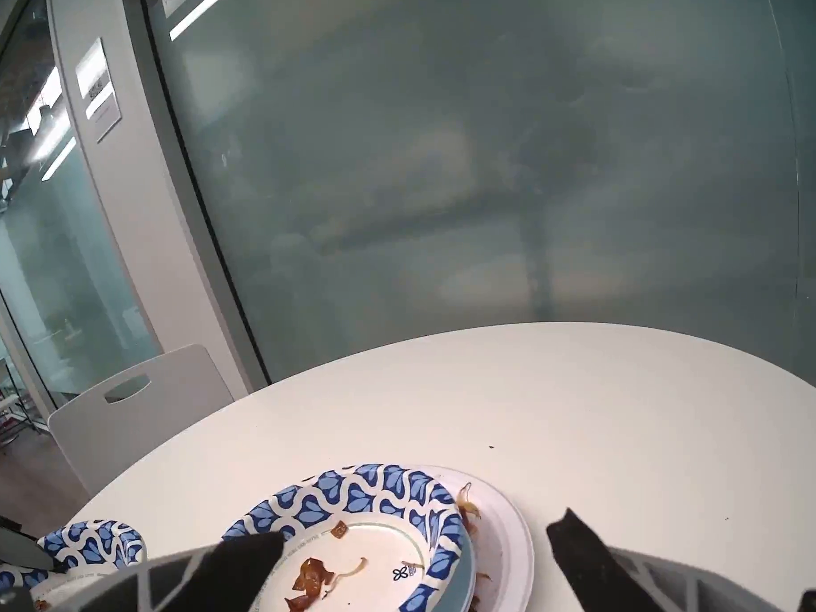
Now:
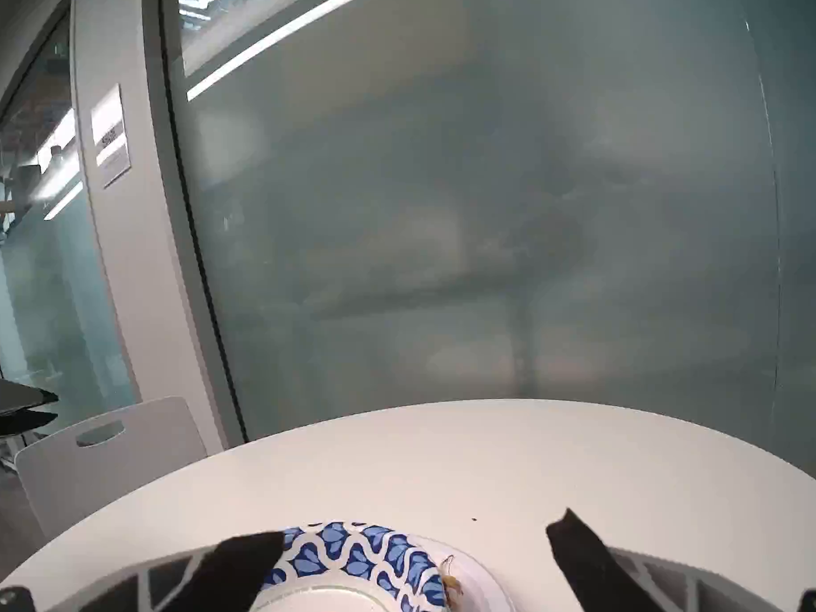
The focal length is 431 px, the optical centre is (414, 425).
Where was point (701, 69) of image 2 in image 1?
out of view
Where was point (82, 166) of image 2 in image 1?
[73, 123]
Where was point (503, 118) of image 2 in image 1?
[502, 26]
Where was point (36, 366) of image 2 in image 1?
[54, 327]
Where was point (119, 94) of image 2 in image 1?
[102, 47]
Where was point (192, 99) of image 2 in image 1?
[175, 39]
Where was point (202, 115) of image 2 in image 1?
[187, 55]
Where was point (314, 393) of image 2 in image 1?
[330, 329]
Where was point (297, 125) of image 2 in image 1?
[286, 52]
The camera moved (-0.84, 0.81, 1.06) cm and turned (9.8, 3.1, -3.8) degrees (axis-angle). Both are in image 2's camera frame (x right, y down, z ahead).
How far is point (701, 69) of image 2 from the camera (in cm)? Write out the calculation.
Same point in image 1: out of view, so can't triangulate
Depth by eye ≈ 52.5 cm
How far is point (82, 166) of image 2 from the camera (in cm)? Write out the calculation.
Same point in image 1: (73, 123)
Lens distortion: too large to triangulate
Depth by eye ≈ 130.9 cm
